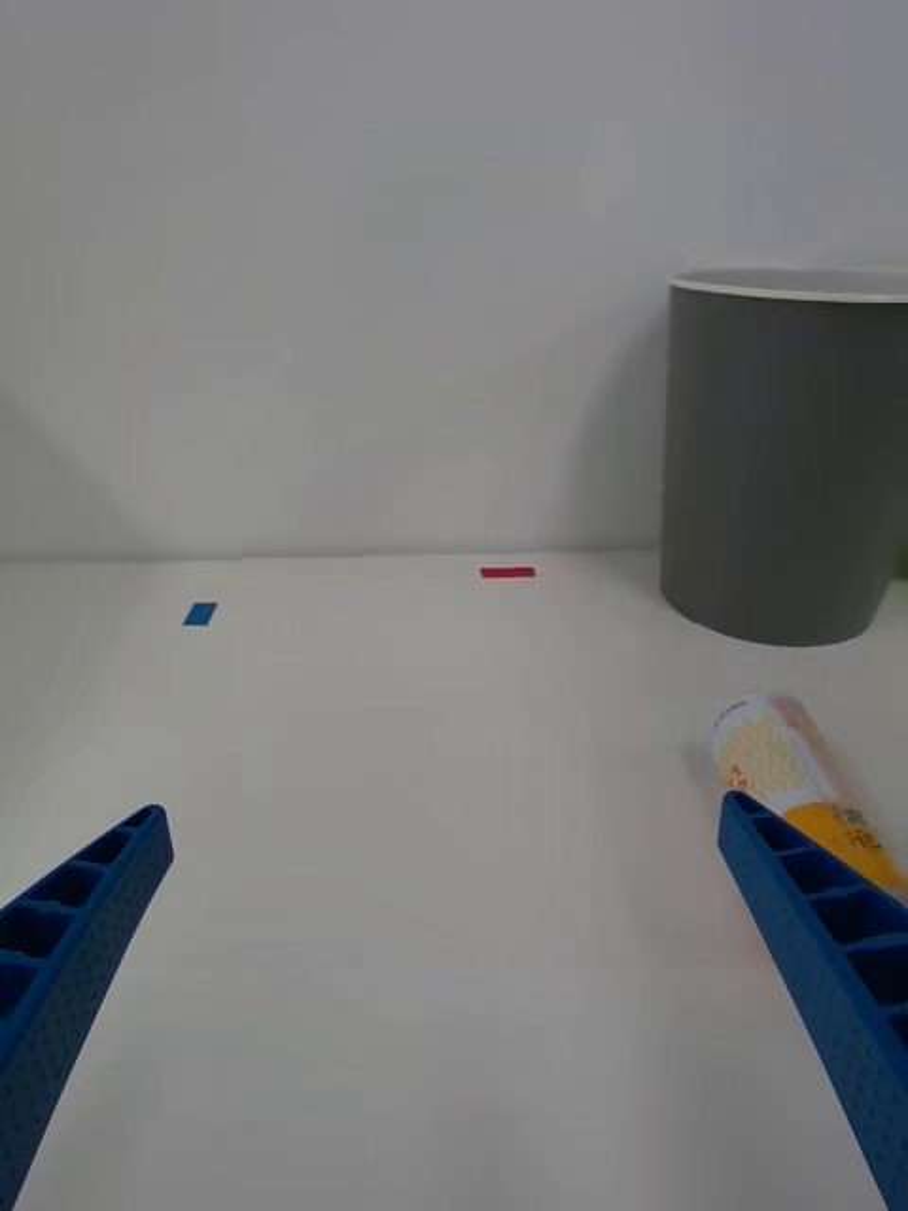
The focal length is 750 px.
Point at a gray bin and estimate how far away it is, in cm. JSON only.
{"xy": [785, 430], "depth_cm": 44.4}
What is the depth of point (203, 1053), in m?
0.271
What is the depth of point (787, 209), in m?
0.541
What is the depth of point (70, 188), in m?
0.514
